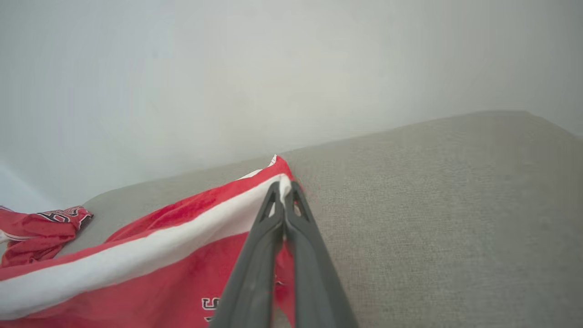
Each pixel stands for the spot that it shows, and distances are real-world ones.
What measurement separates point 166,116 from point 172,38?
0.672 feet

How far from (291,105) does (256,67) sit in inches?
4.59

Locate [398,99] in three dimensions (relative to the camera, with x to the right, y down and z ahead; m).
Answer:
(0.246, -0.187, 0.499)

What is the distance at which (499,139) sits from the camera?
0.29 meters

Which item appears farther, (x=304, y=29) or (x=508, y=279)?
(x=304, y=29)

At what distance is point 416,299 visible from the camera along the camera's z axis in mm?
175

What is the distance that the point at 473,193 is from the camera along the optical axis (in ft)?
0.76

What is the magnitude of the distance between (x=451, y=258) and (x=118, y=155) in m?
0.92

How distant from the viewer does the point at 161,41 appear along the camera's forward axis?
19.62 inches

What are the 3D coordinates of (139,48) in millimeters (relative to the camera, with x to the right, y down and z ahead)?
(-366, -319, 514)

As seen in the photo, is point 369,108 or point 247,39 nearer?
point 247,39

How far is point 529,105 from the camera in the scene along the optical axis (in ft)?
1.51

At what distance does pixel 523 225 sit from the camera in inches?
7.51

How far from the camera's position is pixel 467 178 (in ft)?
0.83

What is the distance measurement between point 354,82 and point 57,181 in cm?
120.0

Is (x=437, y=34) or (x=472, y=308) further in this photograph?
(x=437, y=34)

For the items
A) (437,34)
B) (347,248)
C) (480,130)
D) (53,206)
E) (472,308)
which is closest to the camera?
(472,308)

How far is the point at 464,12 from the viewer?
1.275ft

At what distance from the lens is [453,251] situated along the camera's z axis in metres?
0.19

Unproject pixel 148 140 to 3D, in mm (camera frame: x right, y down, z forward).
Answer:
(-442, -124, 672)

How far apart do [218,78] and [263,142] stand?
0.19 metres

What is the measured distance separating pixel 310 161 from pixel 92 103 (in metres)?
0.69

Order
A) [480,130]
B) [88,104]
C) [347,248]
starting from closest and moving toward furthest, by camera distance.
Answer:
[347,248] → [480,130] → [88,104]
